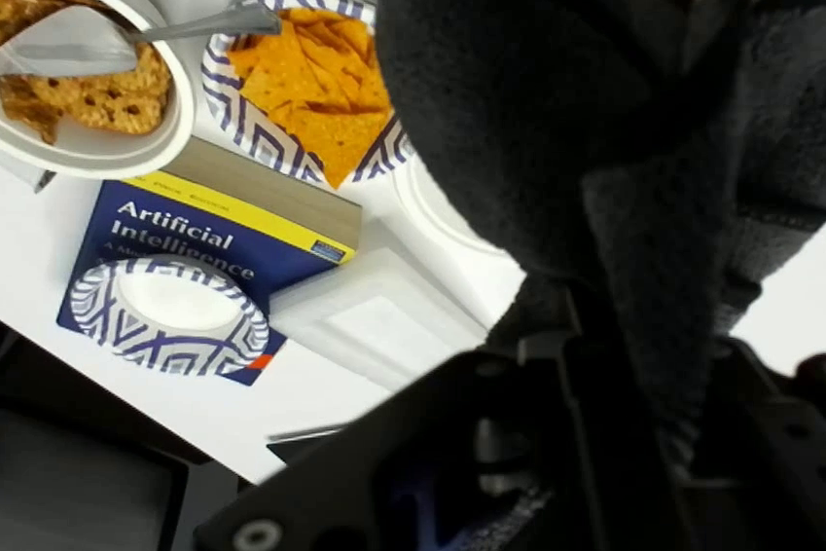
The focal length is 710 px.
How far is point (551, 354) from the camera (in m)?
0.132
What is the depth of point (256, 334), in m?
0.593
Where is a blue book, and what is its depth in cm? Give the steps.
Location: (220, 211)
Opposite edges: (96, 205), (357, 245)
Size in pixels = √((357 - 96)² + (245 - 205)²) = 264 px
True size ≈ 19.3 cm
Distance from the camera = focal length · true size / size in pixels = 710 · 19.3 / 264 = 51.9 cm
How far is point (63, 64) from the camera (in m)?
0.445
